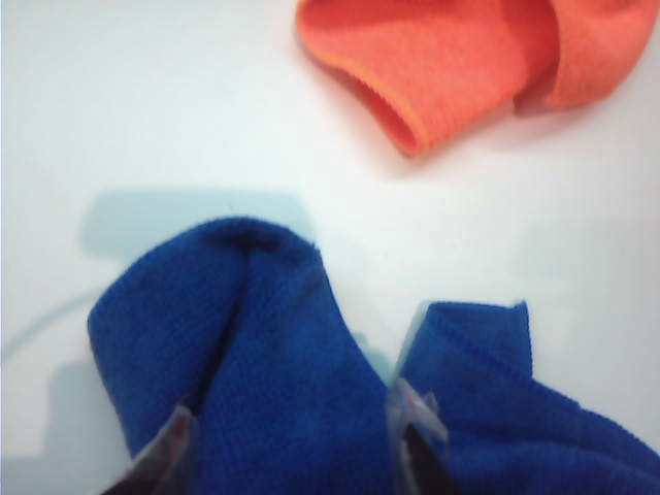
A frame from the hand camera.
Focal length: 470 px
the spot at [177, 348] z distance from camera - 14.2 centimeters
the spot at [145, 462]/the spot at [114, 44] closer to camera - The spot at [145, 462]
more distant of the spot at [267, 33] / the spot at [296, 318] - The spot at [267, 33]
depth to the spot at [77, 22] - 18.8 centimeters
